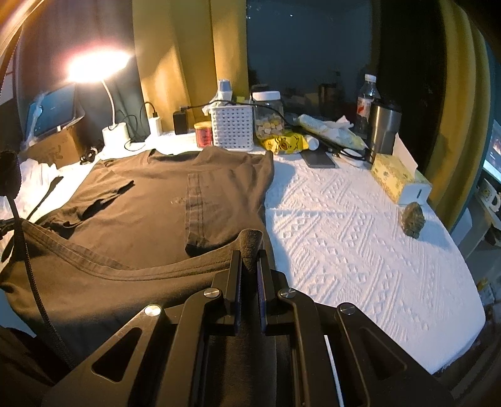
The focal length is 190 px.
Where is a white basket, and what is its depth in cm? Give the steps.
Location: (232, 122)
Edges: (212, 129), (253, 128)
Span in pixels = sqrt((253 - 212)^2 + (129 - 128)^2) = 41 px
Physical span ≈ 9.4 cm
Depth = focal length * physical span / span in pixels = 190 * 9.4 / 41 = 43.6 cm
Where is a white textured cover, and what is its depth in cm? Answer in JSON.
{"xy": [341, 246], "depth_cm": 22.2}
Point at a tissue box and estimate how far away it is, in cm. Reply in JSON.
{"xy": [404, 188], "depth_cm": 25.6}
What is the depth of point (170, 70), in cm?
39.7
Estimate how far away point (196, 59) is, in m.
0.406
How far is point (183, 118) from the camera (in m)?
0.481
